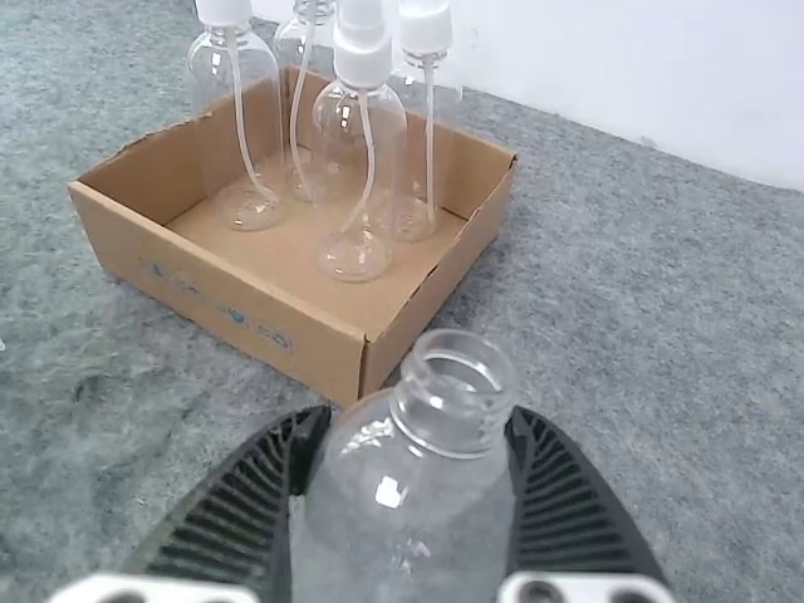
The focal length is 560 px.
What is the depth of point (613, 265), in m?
0.334
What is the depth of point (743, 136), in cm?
40.3
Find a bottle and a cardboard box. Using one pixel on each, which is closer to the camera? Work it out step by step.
Bottle: pixel (233, 68), depth ≈ 25.7 cm
Cardboard box: pixel (253, 288), depth ≈ 21.8 cm
Compare the depths: 21.8 < 25.7
Closer: cardboard box
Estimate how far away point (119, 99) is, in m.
0.393
